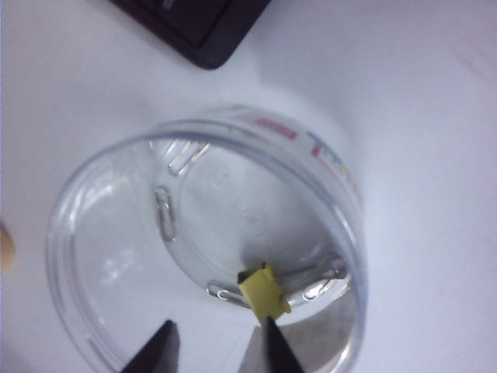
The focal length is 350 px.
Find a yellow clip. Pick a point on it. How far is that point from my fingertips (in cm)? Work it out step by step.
Where the fingertips would meet: at (220, 328), depth: about 9.5 cm
Yellow clip: at (259, 287), depth: about 15.7 cm
Ahead = object depth - fingertip depth = 15.7 - 9.5 = 6.2 cm
Right of the fingertips: about 1.1 cm
Down from the fingertips: about 0.7 cm
Total distance = sqrt(ahead^2 + right^2 + down^2) = sqrt(6.2^2 + 1.1^2 + 0.7^2) = 6.3 cm
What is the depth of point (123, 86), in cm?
16.0
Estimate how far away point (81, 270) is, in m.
0.19
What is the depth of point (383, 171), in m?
0.14
